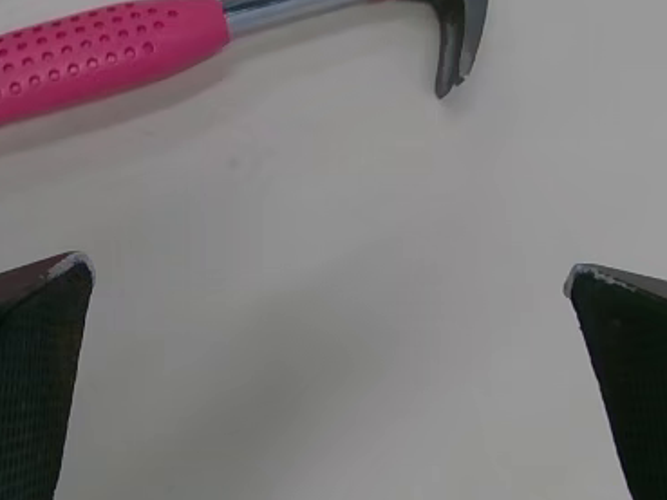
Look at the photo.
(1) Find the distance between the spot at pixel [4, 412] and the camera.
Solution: 6.7 centimeters.
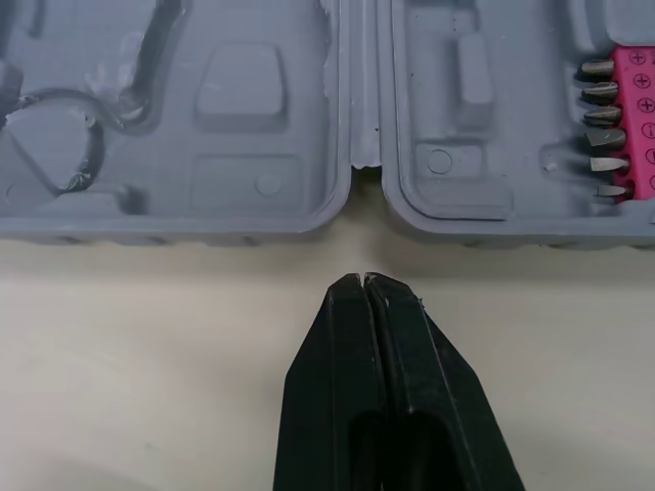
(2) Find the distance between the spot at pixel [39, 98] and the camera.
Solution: 12.6 centimeters.
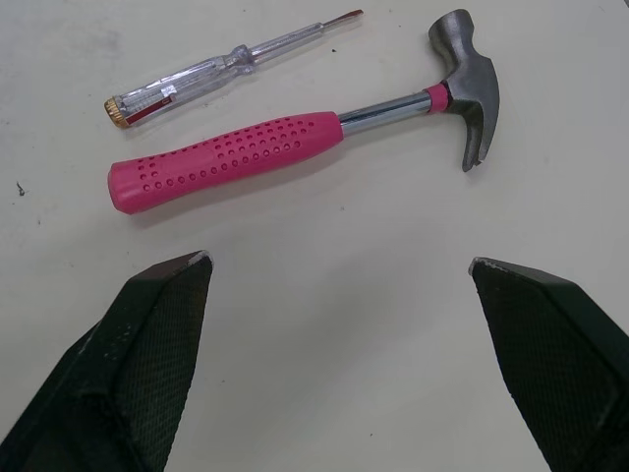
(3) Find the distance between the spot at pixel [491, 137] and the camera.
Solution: 17.5 centimeters.
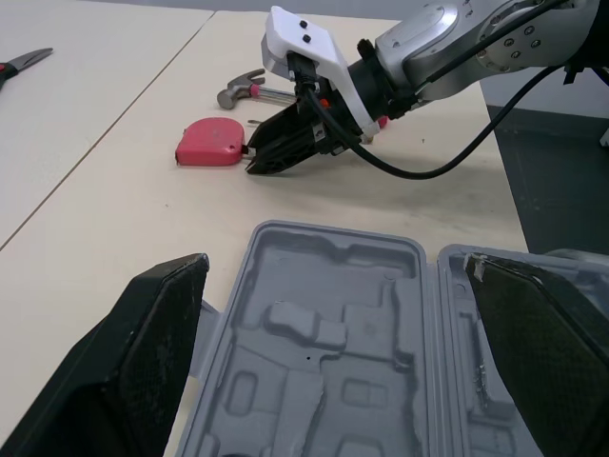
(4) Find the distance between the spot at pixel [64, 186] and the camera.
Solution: 32.5 centimeters.
